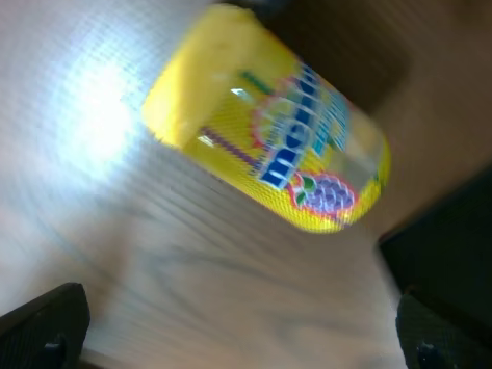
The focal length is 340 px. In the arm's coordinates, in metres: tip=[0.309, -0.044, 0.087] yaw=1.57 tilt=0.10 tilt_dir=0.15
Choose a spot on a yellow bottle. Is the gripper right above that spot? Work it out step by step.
Yellow bottle: at (242, 108)
Going straight down, the gripper lands at: (236, 147)
Gap right in the picture ≈ 0.002 m
Gap up in the picture ≈ 0.042 m
Picture right, in the arm's axes = (cos(yaw), sin(yaw)) = (cos(1.57), sin(1.57)) = (0.001, 1.000)
Picture up, in the arm's axes = (-sin(yaw), cos(yaw)) = (-1.000, 0.001)
Move = gap right × picture right + gap up × picture up = 0.002 × (0.001, 1.000) + 0.042 × (-1.000, 0.001) = (-0.042, 0.002) m
Target = tip + move = (0.309, -0.044) + (-0.042, 0.002) = (0.267, -0.042) m
Length of the move = √((-0.042)² + 0.002²) = 0.042 m
Lined up (within 0.02 m)? 0.042 ≥ 0.02, so no
